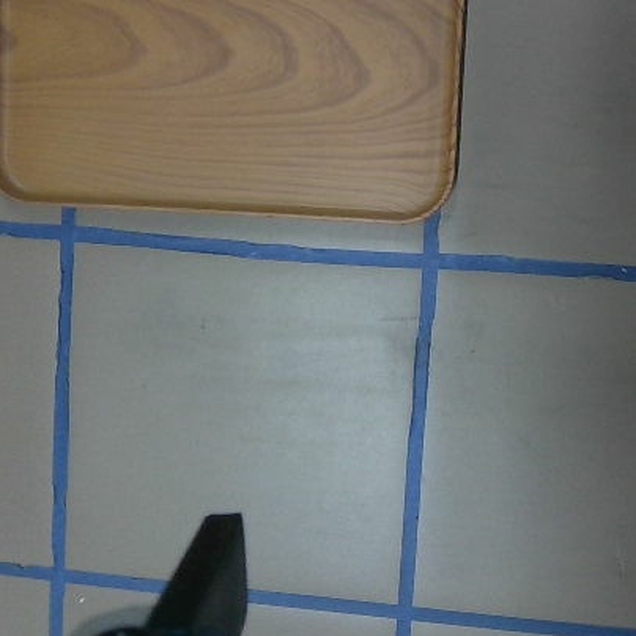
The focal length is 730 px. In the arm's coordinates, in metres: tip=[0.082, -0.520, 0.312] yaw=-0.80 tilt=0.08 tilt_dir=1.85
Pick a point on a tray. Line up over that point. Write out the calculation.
Tray: pixel (203, 48)
Where the gripper would land: (460, 323)
Error right in the picture ≈ -0.163 m
Error up in the picture ≈ 0.178 m
Picture right, in the arm's axes = (cos(yaw), sin(yaw)) = (cos(-0.80), sin(-0.80)) = (0.697, -0.717)
Picture up, in the arm's axes = (-sin(yaw), cos(yaw)) = (0.717, 0.697)
Move = error right · picture right + error up · picture up = -0.163 · (0.697, -0.717) + 0.178 · (0.717, 0.697) = (0.014, 0.241) m
New position = tip + move = (0.082, -0.520) + (0.014, 0.241) = (0.096, -0.279) m
Distance to move = √(0.014² + 0.241²) = 0.241 m
Lined up already (within 0.02 m)? 0.241 ≥ 0.02, so no
